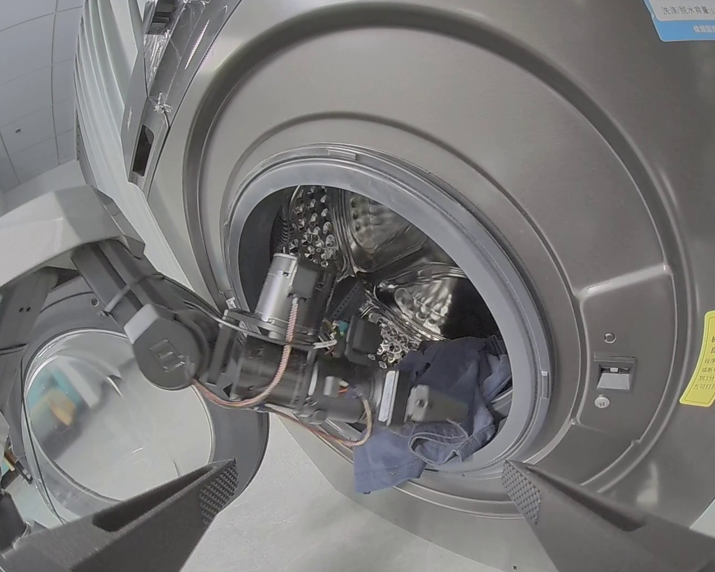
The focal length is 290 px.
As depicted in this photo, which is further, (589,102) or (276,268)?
(276,268)

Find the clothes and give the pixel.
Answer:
(456, 376)

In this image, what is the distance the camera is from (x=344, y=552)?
0.426 m

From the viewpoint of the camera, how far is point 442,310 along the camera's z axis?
0.534 m

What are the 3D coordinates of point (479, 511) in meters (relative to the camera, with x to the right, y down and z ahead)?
(0.131, 0.237, 0.232)

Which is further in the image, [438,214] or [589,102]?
[438,214]

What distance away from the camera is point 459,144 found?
0.372 ft

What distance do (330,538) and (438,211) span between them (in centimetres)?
67.0

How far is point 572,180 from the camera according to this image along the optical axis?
9.0cm

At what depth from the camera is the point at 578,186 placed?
0.089m

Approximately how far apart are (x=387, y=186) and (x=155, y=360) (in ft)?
0.621

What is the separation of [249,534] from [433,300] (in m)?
0.719

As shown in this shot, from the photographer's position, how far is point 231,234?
0.257 m

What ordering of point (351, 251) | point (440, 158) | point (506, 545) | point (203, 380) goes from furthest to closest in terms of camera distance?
1. point (351, 251)
2. point (506, 545)
3. point (203, 380)
4. point (440, 158)

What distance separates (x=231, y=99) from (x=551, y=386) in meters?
0.274

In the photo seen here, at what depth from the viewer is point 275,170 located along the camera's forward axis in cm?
18.0

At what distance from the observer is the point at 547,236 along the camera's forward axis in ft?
0.352

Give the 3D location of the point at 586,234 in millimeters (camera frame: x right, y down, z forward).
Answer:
(91, -23, 95)
